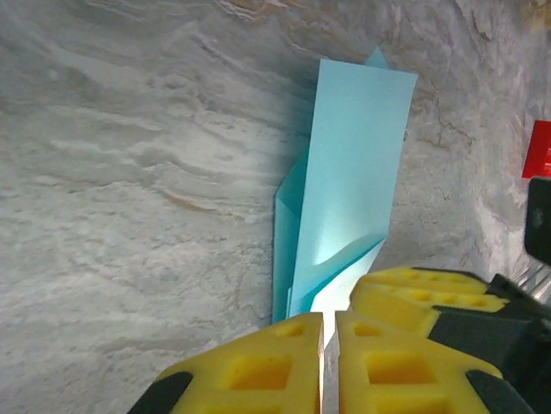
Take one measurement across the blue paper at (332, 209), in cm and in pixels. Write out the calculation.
True span ≈ 11.9 cm
Edges: (316, 296), (359, 65)
Span in the image = √((359 - 316)² + (296 - 65)²) = 235 px
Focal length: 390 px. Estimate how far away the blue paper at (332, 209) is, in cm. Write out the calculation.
Distance from the camera = focal length · true span / span in the image = 390 · 11.9 / 235 = 19.7 cm
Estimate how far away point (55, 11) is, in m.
0.106
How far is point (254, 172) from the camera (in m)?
0.167
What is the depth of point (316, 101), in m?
0.171
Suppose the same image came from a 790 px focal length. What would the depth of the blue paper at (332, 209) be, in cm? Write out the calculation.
Distance from the camera = focal length · true span / span in the image = 790 · 11.9 / 235 = 40.0 cm
